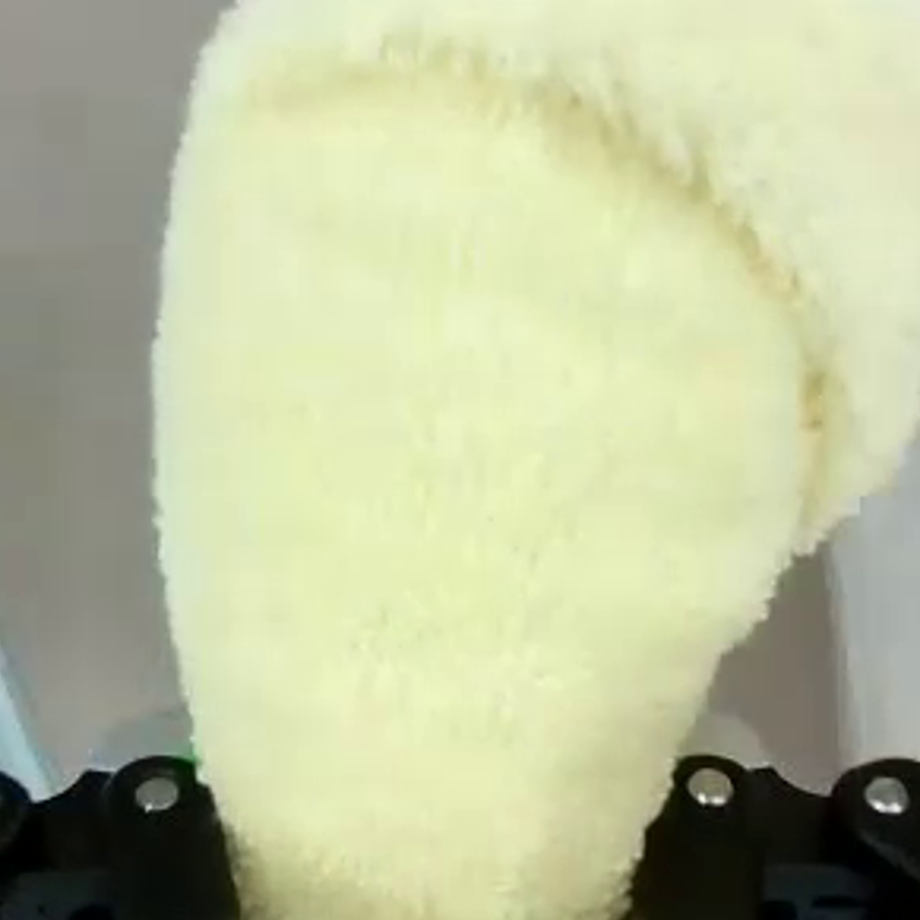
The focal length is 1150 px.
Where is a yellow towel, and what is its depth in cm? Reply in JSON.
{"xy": [580, 169], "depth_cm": 7.9}
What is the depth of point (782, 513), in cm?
8.8
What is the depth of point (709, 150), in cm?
7.7
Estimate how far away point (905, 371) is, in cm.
8.6
